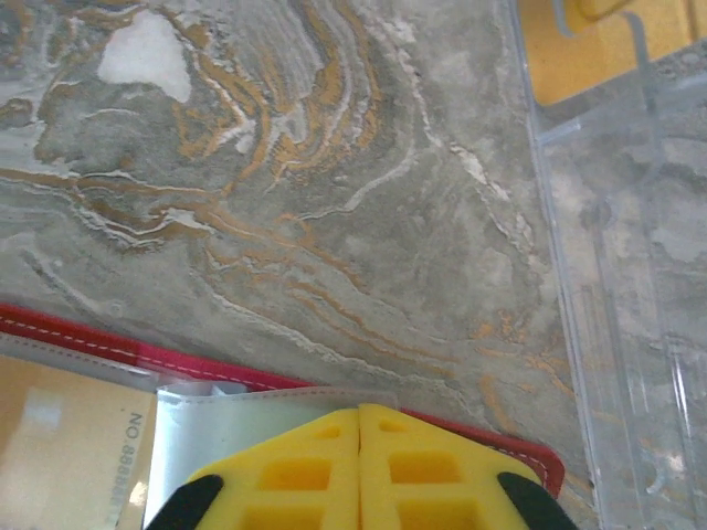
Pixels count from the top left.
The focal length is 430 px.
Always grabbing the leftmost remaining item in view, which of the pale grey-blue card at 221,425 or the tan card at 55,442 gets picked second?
The pale grey-blue card.
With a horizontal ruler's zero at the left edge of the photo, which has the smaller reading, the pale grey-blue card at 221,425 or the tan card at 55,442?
The tan card.
